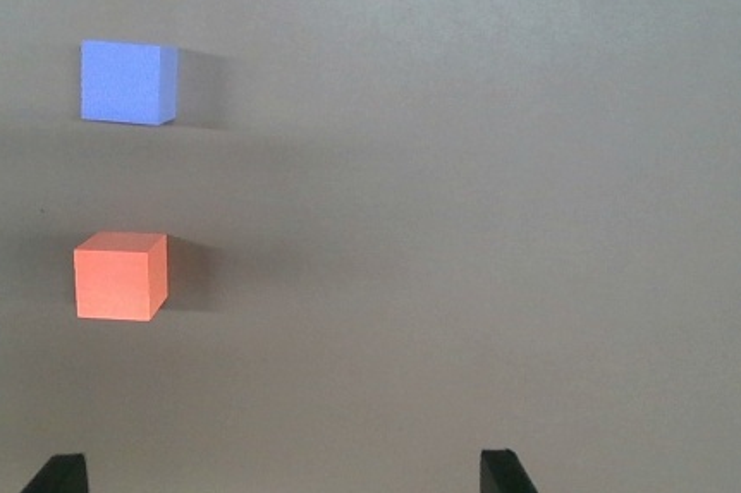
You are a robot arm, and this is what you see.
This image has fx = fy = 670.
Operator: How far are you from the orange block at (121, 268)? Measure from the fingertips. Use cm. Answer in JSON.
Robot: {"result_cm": 41.0}
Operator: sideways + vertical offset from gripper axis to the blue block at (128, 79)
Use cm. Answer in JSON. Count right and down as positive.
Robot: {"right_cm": -13.8, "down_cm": -12.6}
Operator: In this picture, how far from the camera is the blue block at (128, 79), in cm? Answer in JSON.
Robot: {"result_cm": 50.2}
